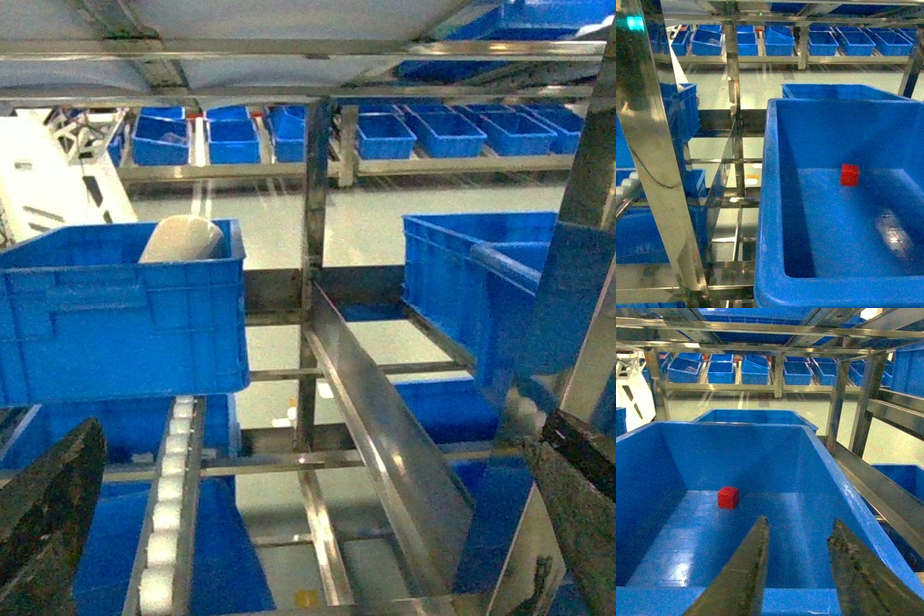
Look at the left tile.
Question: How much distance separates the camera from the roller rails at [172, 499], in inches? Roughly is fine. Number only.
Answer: 18

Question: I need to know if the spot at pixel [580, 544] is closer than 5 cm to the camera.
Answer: no

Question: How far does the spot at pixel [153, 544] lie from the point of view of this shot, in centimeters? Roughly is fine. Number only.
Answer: 39

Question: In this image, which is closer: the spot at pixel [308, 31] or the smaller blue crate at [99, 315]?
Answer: spot at pixel [308, 31]

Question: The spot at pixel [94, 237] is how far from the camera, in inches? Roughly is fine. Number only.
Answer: 35

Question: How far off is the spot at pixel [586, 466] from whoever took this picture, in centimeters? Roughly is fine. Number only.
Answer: 9

